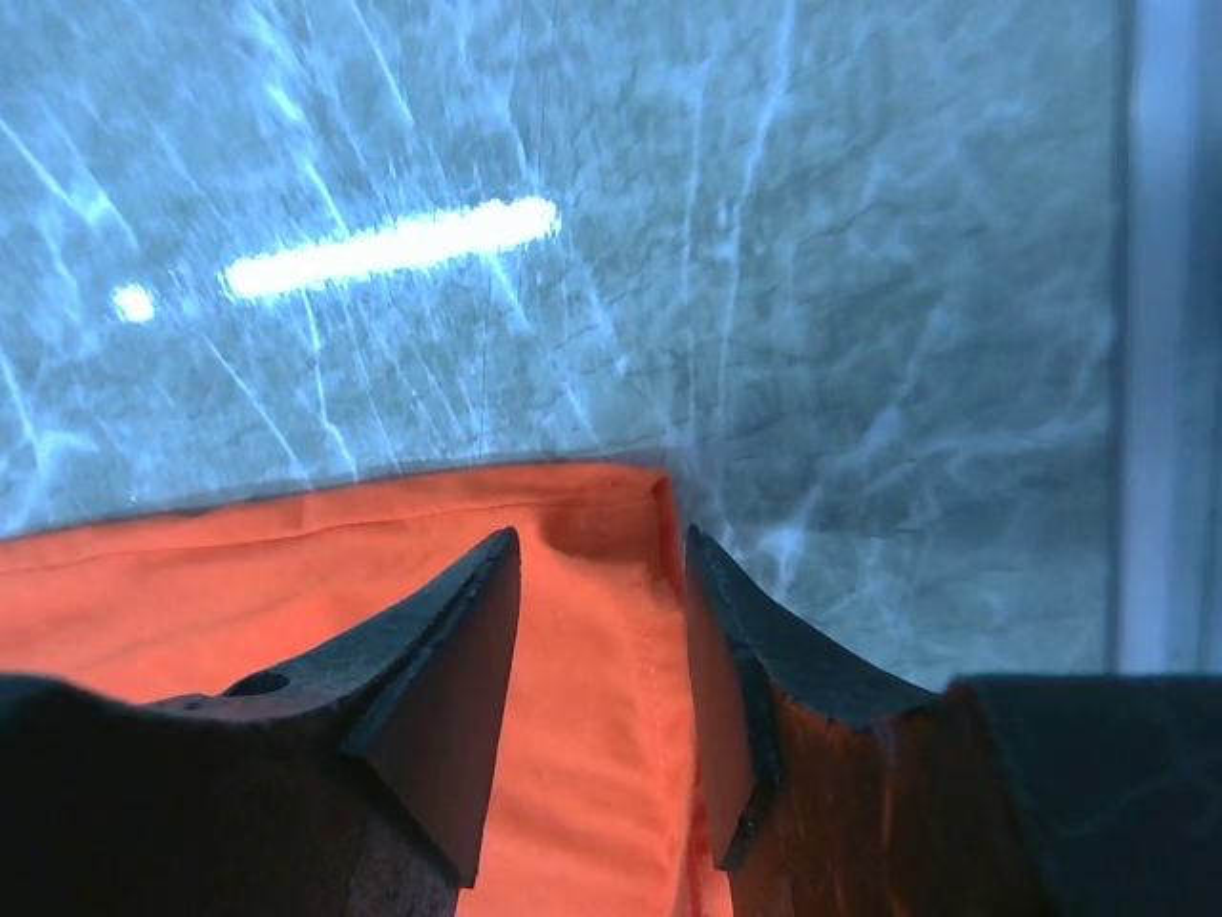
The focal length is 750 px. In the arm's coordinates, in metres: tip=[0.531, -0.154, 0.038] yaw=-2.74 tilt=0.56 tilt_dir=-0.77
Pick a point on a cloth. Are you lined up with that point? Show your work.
Cloth: at (146, 610)
Going straight down, the gripper lands at: (621, 511)
Offset right in the image ≈ -0.142 m
Offset up in the image ≈ -0.047 m
Image right, in the arm's axes = (cos(yaw), sin(yaw)) = (cos(-2.74), sin(-2.74)) = (-0.920, -0.391)
Image up, in the arm's axes = (-sin(yaw), cos(yaw)) = (0.391, -0.920)
Move = offset right × image right + offset up × image up = -0.142 × (-0.920, -0.391) + (-0.047) × (0.391, -0.920) = (0.112, 0.099) m
Goal = tip + move = (0.531, -0.154) + (0.112, 0.099) = (0.643, -0.055) m
Distance to move = √(0.112² + 0.099²) = 0.149 m
Lined up (within 0.02 m)? 0.149 ≥ 0.02, so no
